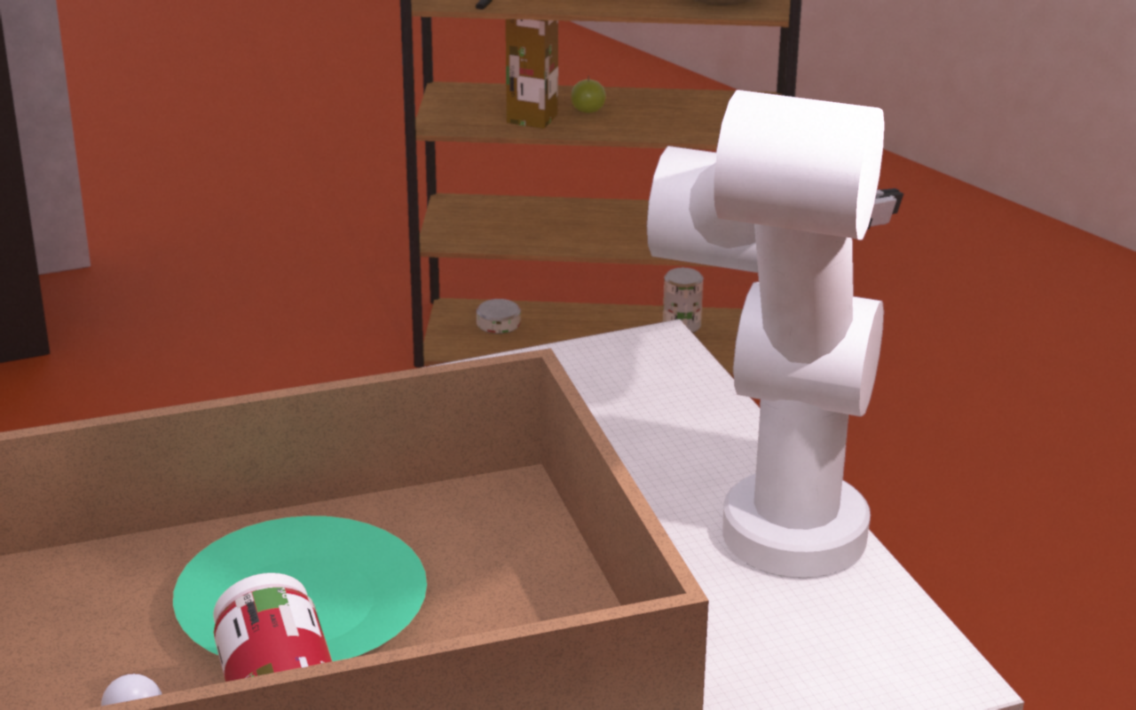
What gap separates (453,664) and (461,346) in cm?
230.2

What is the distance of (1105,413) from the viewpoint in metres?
3.543

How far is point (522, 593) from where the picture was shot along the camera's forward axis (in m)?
1.677

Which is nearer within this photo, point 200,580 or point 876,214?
point 200,580

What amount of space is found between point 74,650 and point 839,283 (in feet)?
2.260

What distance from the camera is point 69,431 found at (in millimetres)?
1681

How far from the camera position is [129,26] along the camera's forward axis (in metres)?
5.205

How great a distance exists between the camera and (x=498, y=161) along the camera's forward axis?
4.475 m

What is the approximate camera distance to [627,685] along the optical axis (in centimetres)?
149.5

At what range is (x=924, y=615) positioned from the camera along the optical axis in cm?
165.9

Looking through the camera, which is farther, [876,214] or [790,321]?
[876,214]

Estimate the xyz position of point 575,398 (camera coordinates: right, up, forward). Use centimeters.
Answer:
(0.7, -3.9, 173.0)

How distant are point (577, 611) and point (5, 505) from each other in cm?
50.4

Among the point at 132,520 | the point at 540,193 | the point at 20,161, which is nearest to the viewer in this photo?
the point at 132,520

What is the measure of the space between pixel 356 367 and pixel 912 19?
1.554 meters

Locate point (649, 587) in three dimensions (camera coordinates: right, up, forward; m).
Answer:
(0.065, -0.188, 1.577)

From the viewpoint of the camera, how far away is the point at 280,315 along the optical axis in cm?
383.9

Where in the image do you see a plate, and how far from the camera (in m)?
(333, 570), 1.698 m
